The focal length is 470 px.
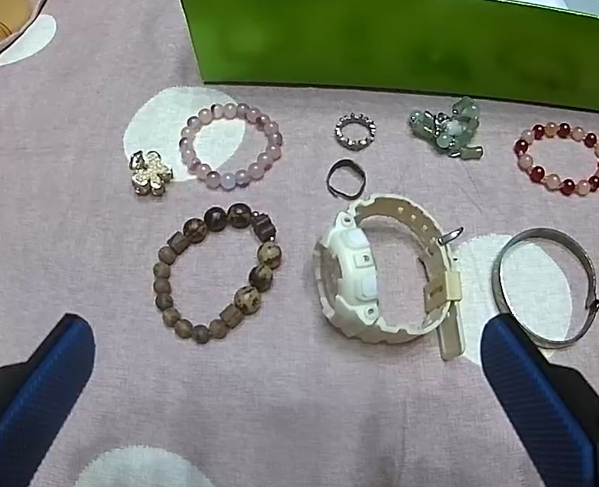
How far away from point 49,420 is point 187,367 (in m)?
0.119

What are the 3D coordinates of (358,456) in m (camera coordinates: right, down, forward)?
(0.025, 0.091, 0.185)

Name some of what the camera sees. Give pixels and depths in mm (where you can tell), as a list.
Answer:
- metal bangle [547,287]
- green box [409,41]: 232 mm
- cream watch [386,279]
- brown bead bracelet [214,283]
- pink bead bracelet [230,145]
- red bead bracelet [563,158]

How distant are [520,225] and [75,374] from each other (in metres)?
0.215

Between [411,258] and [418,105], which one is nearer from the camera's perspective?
[411,258]

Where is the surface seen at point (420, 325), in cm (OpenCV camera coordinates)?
(5.4, 3.8, 20.6)

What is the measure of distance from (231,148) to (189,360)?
117mm

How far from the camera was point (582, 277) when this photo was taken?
21.4 cm

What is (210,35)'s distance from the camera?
0.241m

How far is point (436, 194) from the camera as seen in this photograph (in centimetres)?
23.8

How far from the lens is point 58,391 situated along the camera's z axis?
9.0 centimetres

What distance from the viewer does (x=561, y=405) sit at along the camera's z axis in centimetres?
7.7

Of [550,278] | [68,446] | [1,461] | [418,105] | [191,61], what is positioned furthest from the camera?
[191,61]

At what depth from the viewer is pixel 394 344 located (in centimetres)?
20.6

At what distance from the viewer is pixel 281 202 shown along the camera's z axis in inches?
9.42

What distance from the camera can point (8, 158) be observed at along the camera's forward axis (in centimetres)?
25.7

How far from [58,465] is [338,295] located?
15.1cm

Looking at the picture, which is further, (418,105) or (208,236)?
(418,105)
